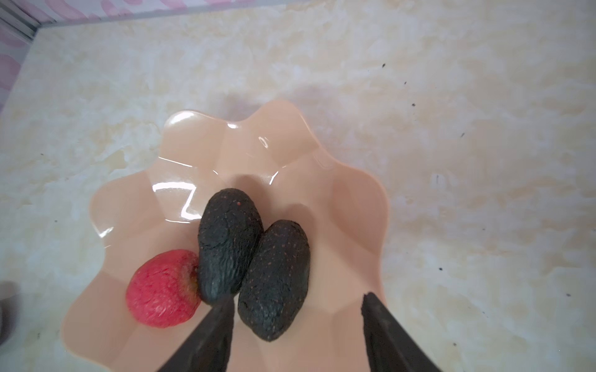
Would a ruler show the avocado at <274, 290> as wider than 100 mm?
no
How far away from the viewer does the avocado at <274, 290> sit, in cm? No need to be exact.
15 cm
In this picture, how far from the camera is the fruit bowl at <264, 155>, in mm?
194 mm
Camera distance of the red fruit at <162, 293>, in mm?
155 mm
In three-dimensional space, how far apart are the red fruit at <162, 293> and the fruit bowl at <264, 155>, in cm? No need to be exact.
13 cm
